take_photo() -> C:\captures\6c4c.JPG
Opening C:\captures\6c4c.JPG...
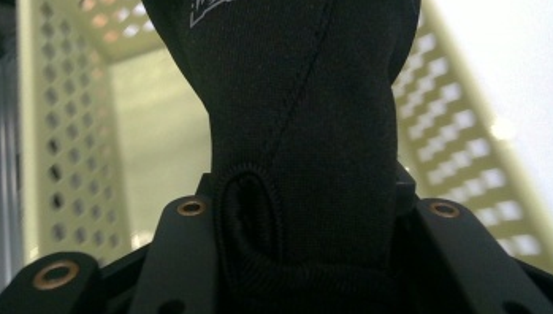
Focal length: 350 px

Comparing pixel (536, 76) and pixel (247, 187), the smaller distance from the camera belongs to pixel (247, 187).
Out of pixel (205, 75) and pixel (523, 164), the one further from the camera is pixel (523, 164).
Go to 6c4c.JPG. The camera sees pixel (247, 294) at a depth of 6.6 cm.
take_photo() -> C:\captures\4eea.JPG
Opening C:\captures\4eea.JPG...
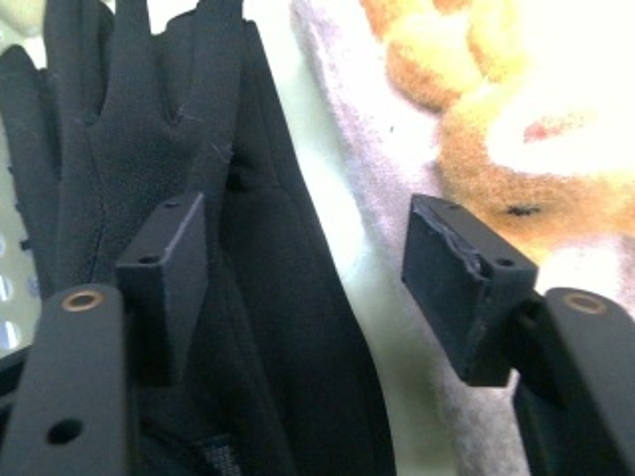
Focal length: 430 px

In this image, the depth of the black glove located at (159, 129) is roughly 13.3 cm.
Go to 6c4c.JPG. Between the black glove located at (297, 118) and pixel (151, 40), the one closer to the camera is the black glove located at (297, 118).
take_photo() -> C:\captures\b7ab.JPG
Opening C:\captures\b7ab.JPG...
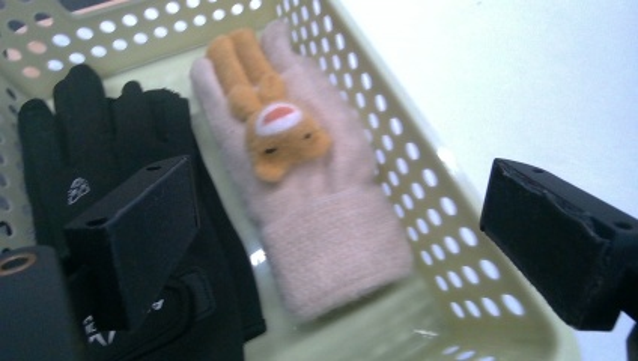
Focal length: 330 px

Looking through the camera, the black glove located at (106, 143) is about 19.7 cm away.
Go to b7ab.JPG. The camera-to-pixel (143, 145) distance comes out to 20.0 cm.
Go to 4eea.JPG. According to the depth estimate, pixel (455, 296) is 8.0 cm from the camera.
